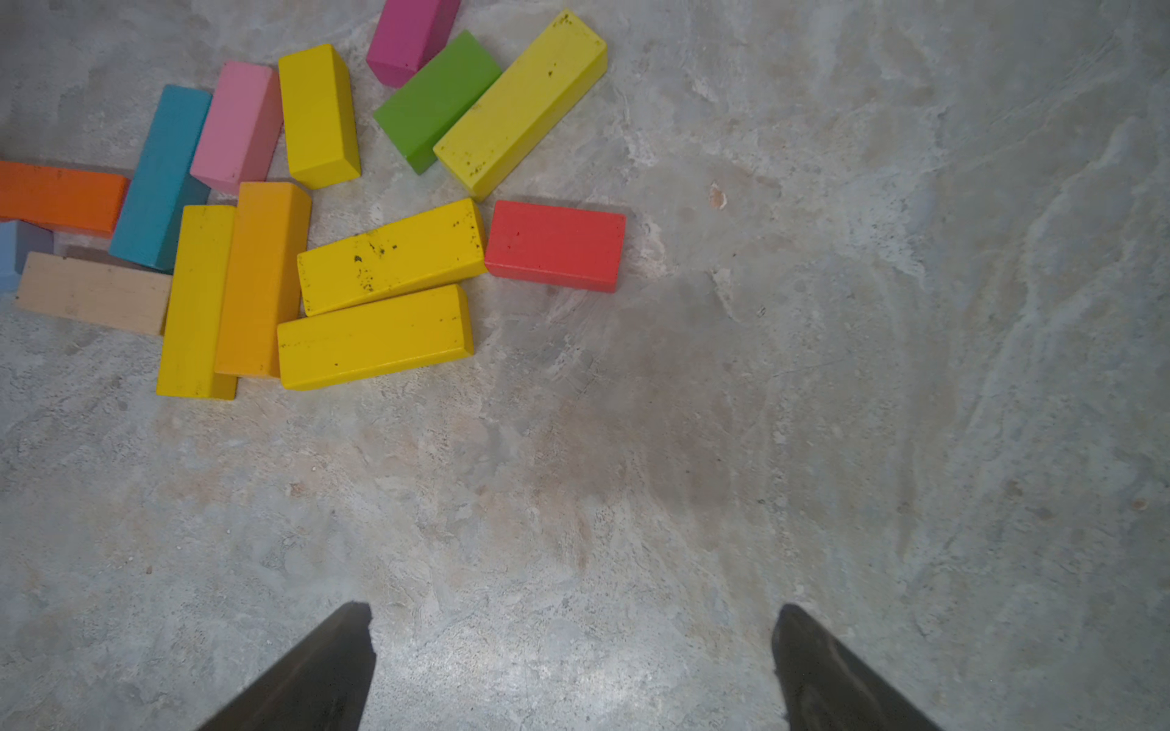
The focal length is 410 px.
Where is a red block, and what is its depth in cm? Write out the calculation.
Location: (556, 245)
Edge pixels: (489, 235), (621, 254)
Apparent size = sqrt((621 - 489)^2 + (254 - 235)^2) = 133 px
Real size: about 6.1 cm
Distance from the camera = focal length * real size / apparent size = 410 * 6.1 / 133 = 18.8 cm
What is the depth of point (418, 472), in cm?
19.6
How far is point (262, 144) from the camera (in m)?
0.22
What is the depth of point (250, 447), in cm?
20.7
